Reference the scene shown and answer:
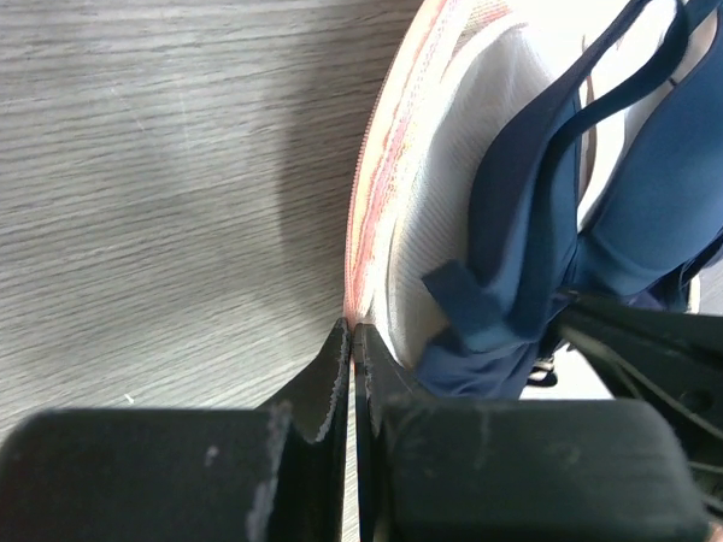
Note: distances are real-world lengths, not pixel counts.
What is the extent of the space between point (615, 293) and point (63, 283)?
244mm

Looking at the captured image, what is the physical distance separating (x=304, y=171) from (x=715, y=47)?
215 millimetres

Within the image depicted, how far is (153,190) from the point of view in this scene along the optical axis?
0.458 ft

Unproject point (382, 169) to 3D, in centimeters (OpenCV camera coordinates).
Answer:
(0.6, -2.9, 13.4)

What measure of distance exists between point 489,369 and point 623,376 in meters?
0.051

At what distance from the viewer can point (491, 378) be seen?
19.7cm

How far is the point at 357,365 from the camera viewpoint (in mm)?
111

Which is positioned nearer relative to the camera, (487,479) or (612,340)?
(487,479)

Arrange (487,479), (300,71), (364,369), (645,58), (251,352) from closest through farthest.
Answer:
1. (487,479)
2. (364,369)
3. (300,71)
4. (251,352)
5. (645,58)

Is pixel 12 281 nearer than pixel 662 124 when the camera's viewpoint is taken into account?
Yes

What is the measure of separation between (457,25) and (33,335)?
0.503 ft

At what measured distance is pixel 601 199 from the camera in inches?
9.02

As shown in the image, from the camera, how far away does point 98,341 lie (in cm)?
14.3

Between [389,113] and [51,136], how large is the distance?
89 millimetres

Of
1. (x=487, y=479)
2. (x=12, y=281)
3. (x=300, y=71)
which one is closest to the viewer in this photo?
(x=487, y=479)

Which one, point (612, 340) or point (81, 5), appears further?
point (612, 340)

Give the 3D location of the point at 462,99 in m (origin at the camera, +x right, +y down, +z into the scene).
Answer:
(0.037, -0.063, 0.173)

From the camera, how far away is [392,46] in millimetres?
170

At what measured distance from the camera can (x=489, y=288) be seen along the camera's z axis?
17.9cm

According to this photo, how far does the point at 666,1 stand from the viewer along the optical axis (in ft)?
0.707

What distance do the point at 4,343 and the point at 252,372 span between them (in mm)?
77

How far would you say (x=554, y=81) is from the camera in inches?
7.43

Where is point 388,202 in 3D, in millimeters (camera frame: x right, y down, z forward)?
(8, -20, 137)
